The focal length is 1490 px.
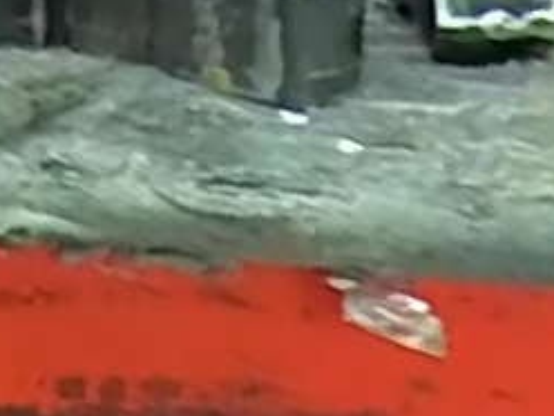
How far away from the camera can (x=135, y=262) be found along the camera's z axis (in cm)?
30.5

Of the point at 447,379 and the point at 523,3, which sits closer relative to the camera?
the point at 447,379

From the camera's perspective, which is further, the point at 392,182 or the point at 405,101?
the point at 405,101

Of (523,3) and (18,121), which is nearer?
(18,121)

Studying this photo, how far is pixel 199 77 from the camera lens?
13.77 inches

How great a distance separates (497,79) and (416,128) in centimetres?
4.6

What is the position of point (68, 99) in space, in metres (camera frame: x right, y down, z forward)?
(-0.047, -0.025, 0.337)

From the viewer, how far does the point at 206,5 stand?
34.0 cm

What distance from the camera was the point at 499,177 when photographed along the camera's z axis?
0.952ft

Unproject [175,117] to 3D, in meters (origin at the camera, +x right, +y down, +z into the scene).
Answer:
(-0.023, -0.020, 0.331)

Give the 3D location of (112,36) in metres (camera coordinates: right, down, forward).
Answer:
(-0.041, -0.043, 0.370)

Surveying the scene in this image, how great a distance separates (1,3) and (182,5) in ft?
0.19

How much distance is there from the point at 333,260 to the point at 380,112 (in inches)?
2.21

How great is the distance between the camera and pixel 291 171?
300 mm

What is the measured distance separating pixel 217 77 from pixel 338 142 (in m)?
0.04

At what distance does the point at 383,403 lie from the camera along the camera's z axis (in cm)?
31.6

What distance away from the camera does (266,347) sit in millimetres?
311

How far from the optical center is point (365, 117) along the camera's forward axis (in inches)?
13.01

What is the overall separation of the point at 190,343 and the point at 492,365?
63mm

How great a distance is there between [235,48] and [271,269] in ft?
0.20

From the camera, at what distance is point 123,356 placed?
31.8 cm
